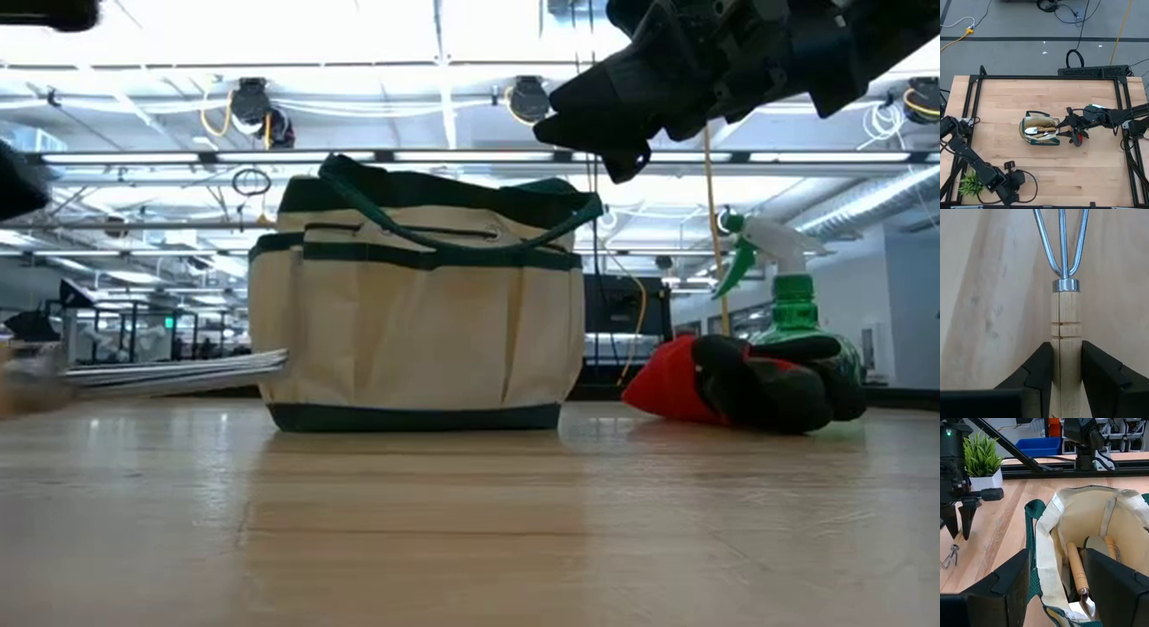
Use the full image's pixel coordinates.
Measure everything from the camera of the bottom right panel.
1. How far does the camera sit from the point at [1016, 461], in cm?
67.2 centimeters
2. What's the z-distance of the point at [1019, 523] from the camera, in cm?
42.9 centimeters
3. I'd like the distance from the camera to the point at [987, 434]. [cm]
50.0 centimeters
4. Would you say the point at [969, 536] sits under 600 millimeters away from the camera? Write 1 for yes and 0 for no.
1
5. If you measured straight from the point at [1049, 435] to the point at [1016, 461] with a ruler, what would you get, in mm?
2086 millimeters
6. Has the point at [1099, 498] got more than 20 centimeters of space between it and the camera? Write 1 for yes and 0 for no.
1
